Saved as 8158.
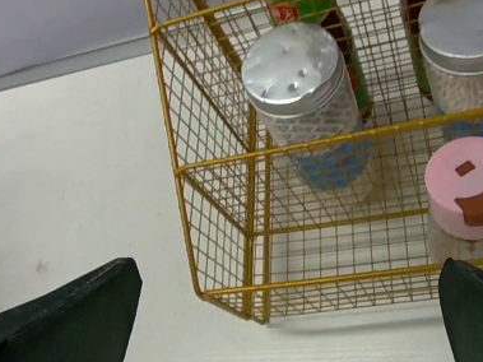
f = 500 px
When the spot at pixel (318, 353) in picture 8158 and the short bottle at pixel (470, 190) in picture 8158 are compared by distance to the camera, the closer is the short bottle at pixel (470, 190) in picture 8158.
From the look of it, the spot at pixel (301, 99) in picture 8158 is 10.5 inches from the camera.
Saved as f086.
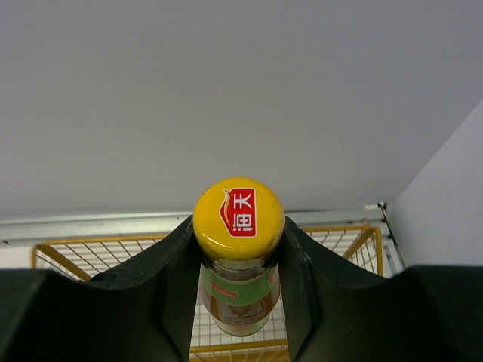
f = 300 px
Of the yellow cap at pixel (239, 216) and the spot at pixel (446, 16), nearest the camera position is the yellow cap at pixel (239, 216).
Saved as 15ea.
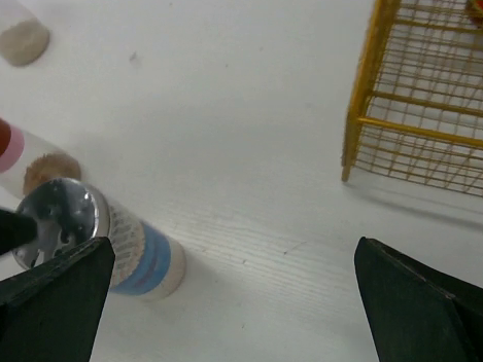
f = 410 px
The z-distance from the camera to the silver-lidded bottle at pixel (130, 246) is 9.9 inches.
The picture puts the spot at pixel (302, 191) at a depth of 13.9 inches.
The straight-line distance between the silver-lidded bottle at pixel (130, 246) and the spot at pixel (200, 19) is 11.6 inches.
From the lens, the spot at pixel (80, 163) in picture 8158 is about 22.8 inches away.
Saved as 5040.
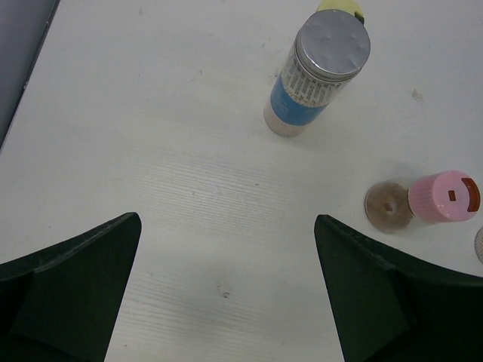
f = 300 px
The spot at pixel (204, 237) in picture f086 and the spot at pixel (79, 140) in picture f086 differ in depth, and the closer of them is the spot at pixel (204, 237) in picture f086.
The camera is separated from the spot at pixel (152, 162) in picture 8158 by 21.1 inches.
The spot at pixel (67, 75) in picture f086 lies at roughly 10.4 inches from the camera.
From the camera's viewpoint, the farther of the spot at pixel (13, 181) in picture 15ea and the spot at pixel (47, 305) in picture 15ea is the spot at pixel (13, 181) in picture 15ea.
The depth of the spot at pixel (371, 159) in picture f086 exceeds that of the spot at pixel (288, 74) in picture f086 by 5.0 inches.
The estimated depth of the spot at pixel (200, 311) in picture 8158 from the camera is 17.3 inches.
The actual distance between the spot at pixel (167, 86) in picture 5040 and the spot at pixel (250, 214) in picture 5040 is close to 7.3 inches.
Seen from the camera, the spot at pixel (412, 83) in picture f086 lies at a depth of 11.8 inches.
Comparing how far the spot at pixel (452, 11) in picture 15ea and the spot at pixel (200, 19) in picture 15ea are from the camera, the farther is the spot at pixel (200, 19) in picture 15ea.
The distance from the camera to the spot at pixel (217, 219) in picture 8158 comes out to 18.9 inches.
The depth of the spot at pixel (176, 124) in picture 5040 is 14.0 inches.
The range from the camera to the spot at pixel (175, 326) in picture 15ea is 13.1 inches.
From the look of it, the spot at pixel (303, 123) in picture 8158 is 11.1 inches from the camera.
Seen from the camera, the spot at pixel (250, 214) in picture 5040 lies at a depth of 13.6 inches.
